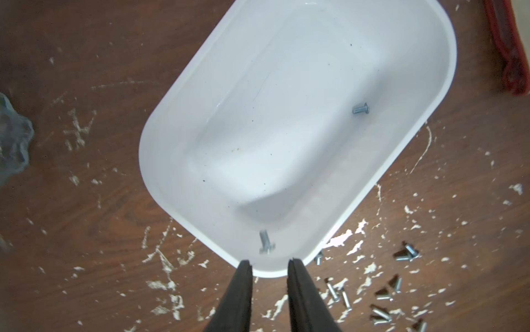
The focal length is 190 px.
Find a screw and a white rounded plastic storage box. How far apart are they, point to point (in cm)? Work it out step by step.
Screw: pixel (363, 108), depth ≈ 20.0 cm
White rounded plastic storage box: pixel (260, 155), depth ≈ 20.2 cm
Difference across the image ≈ 12.0 cm
Depth difference = 20.2 − 20.0 = 0.2 cm
Straight-line distance = √(difference across the image² + depth difference²) = √(12.0² + 0.2²) = 12.0 cm
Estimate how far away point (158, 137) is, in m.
0.14
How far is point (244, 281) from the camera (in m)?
0.08
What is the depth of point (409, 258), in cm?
21.9
